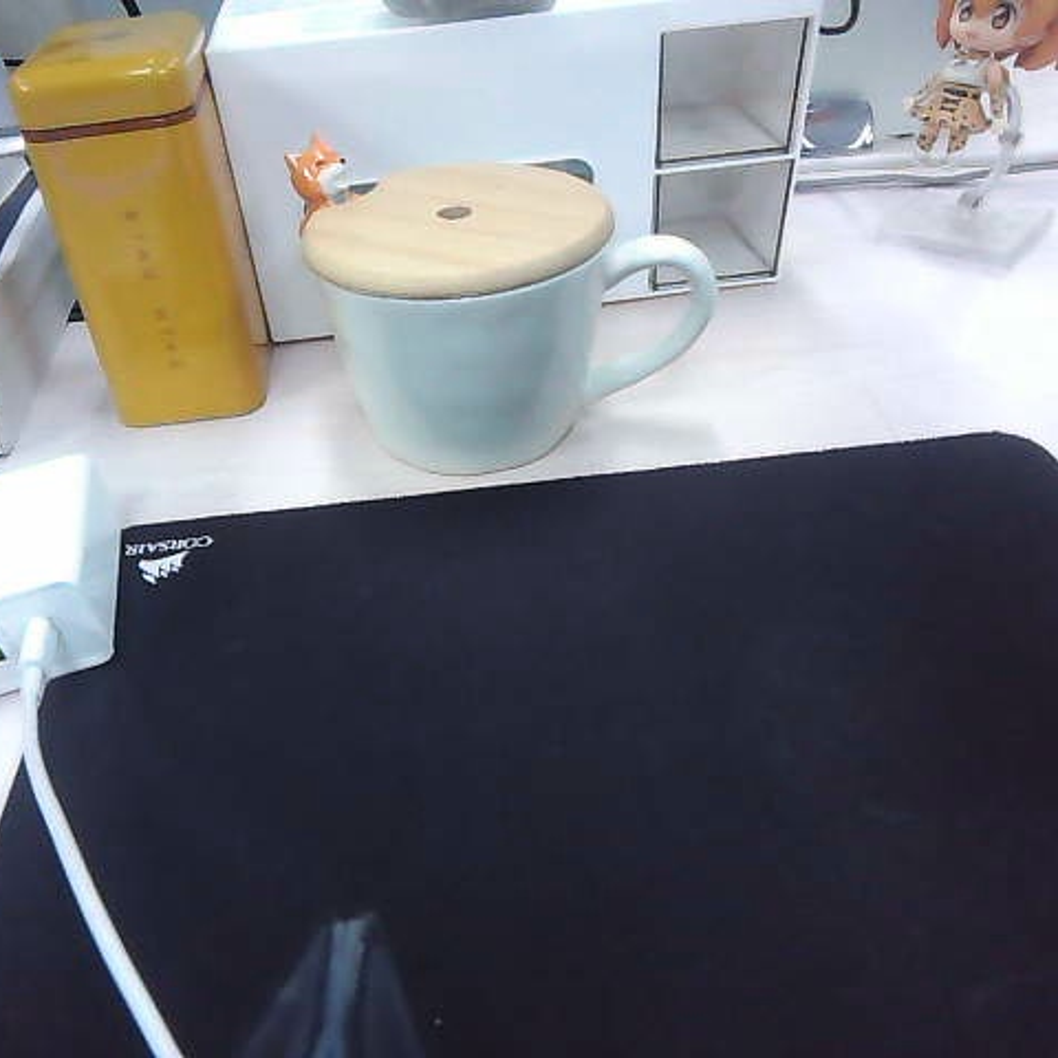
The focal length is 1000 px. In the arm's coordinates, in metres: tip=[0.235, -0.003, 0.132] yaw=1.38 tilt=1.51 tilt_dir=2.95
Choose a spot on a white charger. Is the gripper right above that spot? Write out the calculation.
White charger: pixel (20, 569)
Where the gripper would land: below the image
Gap right in the image ~ -0.122 m
Gap up in the image ~ 0.170 m
Image right, in the arm's axes = (cos(yaw), sin(yaw)) = (cos(1.38), sin(1.38)) = (0.190, 0.982)
Image up, in the arm's axes = (-sin(yaw), cos(yaw)) = (-0.982, 0.190)
Move = gap right * image right + gap up * image up = -0.122 * (0.190, 0.982) + 0.170 * (-0.982, 0.190) = (-0.190, -0.088) m
New position = tip + move = (0.235, -0.003) + (-0.190, -0.088) = (0.045, -0.091) m
Length of the move = sqrt((-0.190)**2 + (-0.088)**2) = 0.209 m
Lined up (within 0.02 m)? 0.209 >= 0.02, so no
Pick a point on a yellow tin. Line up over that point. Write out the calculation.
Yellow tin: pixel (144, 217)
Where the gripper would land: below the image
Gap right in the image ~ -0.099 m
Gap up in the image ~ 0.288 m
Image right, in the arm's axes = (cos(yaw), sin(yaw)) = (cos(1.38), sin(1.38)) = (0.190, 0.982)
Image up, in the arm's axes = (-sin(yaw), cos(yaw)) = (-0.982, 0.190)
Move = gap right * image right + gap up * image up = -0.099 * (0.190, 0.982) + 0.288 * (-0.982, 0.190) = (-0.302, -0.042) m
New position = tip + move = (0.235, -0.003) + (-0.302, -0.042) = (-0.067, -0.045) m
Length of the move = sqrt((-0.302)**2 + (-0.042)**2) = 0.305 m
Lined up before the move (within 0.02 m)? 0.305 >= 0.02, so no
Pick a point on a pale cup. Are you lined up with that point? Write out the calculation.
Pale cup: pixel (481, 320)
Where the gripper would land: below the image
Gap right in the image ~ 0.014 m
Gap up in the image ~ 0.234 m
Image right, in the arm's axes = (cos(yaw), sin(yaw)) = (cos(1.38), sin(1.38)) = (0.190, 0.982)
Image up, in the arm's axes = (-sin(yaw), cos(yaw)) = (-0.982, 0.190)
Move = gap right * image right + gap up * image up = 0.014 * (0.190, 0.982) + 0.234 * (-0.982, 0.190) = (-0.227, 0.058) m
New position = tip + move = (0.235, -0.003) + (-0.227, 0.058) = (0.008, 0.055) m
Length of the move = sqrt((-0.227)**2 + 0.058**2) = 0.234 m
Lined up (within 0.02 m)? 0.234 >= 0.02, so no
